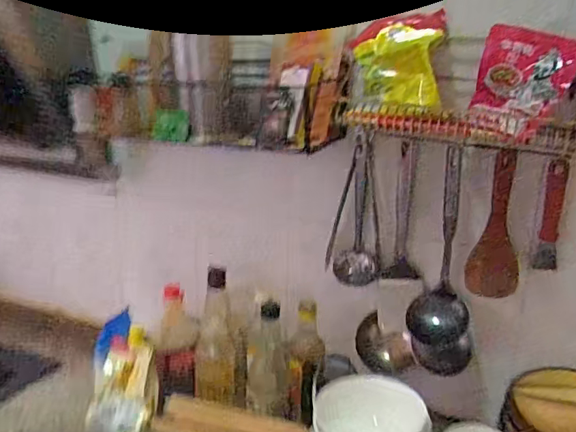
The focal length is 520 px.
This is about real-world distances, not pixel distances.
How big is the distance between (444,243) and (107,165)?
0.758 m

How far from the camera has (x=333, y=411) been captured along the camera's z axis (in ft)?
2.587

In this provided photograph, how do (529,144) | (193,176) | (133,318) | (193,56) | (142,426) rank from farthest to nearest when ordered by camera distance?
(133,318), (193,176), (142,426), (193,56), (529,144)

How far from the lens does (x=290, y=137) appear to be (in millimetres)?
816

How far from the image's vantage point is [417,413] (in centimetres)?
70.4

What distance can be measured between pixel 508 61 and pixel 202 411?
0.726m

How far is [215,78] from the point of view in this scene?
866mm

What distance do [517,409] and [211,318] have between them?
53.4 centimetres

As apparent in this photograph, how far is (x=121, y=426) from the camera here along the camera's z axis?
3.075 feet

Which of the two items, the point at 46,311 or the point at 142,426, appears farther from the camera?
the point at 46,311

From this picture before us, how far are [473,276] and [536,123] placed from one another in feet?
0.855

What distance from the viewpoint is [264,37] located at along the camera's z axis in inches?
38.64

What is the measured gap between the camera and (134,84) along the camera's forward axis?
927 millimetres

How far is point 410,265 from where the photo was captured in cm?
90.9

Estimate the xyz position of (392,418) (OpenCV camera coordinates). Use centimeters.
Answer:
(14.7, 28.5, 72.9)

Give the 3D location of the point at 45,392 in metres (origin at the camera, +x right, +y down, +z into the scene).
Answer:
(-0.496, 0.361, 1.087)

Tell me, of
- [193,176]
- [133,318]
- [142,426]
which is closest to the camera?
[142,426]

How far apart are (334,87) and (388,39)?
11.3 centimetres

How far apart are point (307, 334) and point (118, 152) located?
612 millimetres

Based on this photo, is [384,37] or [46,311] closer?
[384,37]

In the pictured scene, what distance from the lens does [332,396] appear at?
0.796 m

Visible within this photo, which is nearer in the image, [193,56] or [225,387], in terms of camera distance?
[193,56]

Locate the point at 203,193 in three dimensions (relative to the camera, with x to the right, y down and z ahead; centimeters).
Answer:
(-18.3, -4.8, 114.2)
